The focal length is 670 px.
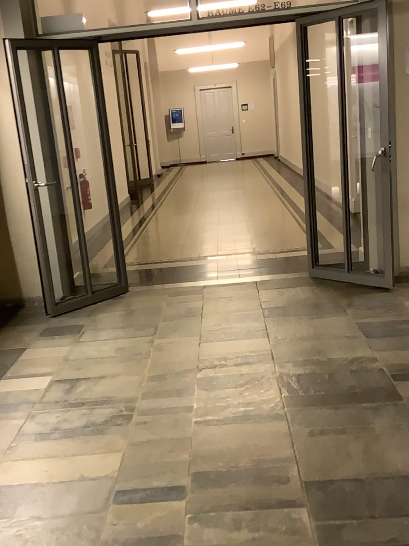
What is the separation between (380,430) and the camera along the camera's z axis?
9.93 ft

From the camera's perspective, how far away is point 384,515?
2411mm

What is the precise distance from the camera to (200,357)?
13.5 ft

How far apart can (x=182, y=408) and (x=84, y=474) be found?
713 mm

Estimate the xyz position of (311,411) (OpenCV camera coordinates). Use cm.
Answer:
(52, 67, 327)

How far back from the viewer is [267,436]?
3067 mm

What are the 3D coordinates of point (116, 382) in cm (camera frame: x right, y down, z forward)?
(-51, 63, 386)

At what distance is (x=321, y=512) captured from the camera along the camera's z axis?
8.07ft

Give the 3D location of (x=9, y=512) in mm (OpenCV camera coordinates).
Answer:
(-773, 944, 2643)

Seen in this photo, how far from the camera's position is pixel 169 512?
2.55 m

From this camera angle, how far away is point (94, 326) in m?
4.91

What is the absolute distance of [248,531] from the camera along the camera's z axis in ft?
7.85

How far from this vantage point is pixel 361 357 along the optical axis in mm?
3888
